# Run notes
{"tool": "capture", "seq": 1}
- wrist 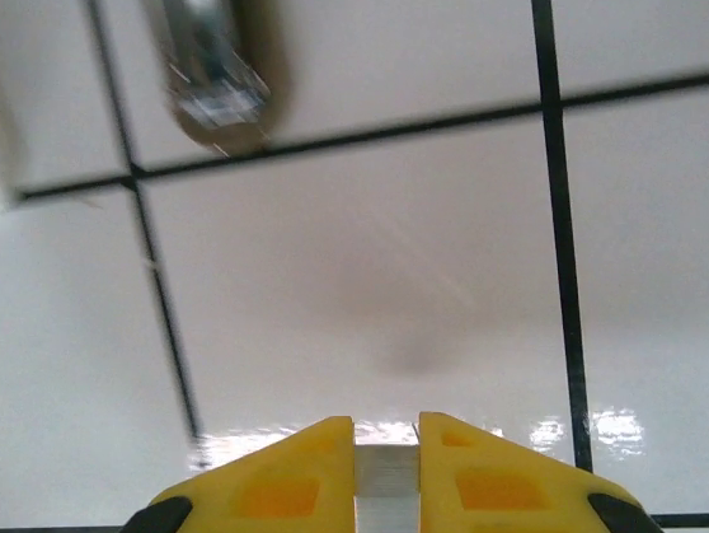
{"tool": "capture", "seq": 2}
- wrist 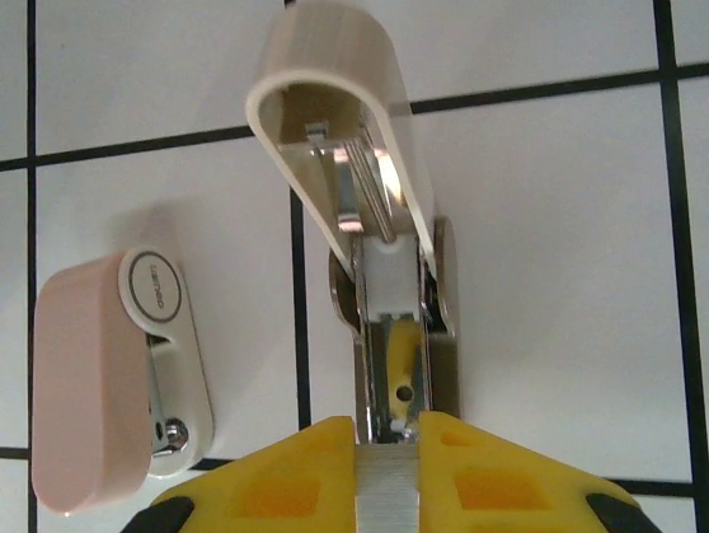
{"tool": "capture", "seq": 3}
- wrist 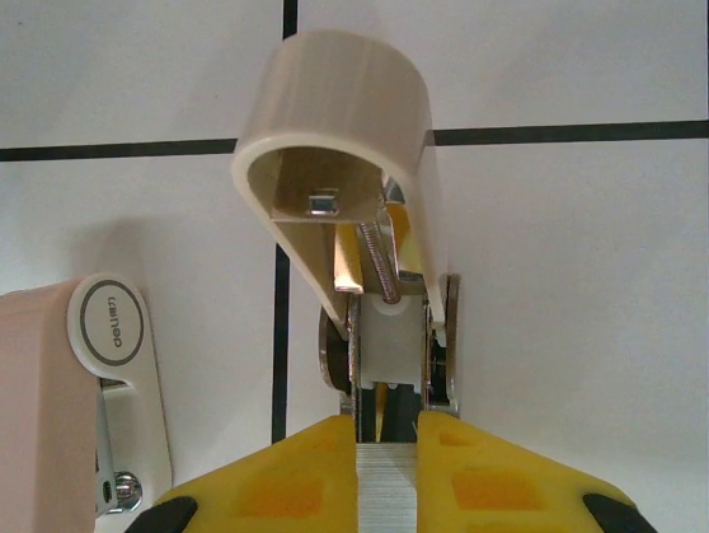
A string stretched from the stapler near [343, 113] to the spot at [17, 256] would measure fourteen centimetres.
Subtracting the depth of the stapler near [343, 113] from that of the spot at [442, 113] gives seven centimetres.
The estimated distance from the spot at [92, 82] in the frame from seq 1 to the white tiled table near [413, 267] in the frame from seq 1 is nine centimetres.
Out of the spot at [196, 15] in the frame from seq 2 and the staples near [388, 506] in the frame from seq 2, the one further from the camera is the spot at [196, 15] in the frame from seq 2.
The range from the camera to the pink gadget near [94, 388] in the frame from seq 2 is twelve centimetres.
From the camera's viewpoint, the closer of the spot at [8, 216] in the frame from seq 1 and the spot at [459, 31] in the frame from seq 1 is the spot at [459, 31] in the frame from seq 1.
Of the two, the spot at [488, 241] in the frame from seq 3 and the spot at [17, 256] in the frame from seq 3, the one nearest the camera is the spot at [488, 241] in the frame from seq 3.
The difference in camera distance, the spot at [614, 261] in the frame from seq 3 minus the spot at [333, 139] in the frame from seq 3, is six centimetres.
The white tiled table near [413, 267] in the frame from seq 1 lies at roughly twelve centimetres from the camera.
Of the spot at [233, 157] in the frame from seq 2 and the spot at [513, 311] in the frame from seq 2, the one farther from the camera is the spot at [233, 157] in the frame from seq 2.
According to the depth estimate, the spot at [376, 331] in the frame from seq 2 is twelve centimetres from the camera.
